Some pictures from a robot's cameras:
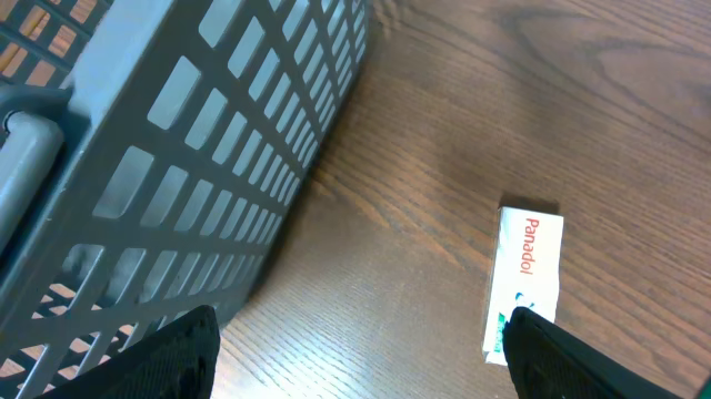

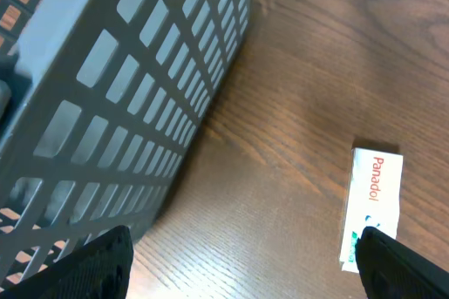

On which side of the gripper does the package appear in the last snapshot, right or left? Right
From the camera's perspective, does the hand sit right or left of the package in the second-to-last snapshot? Left
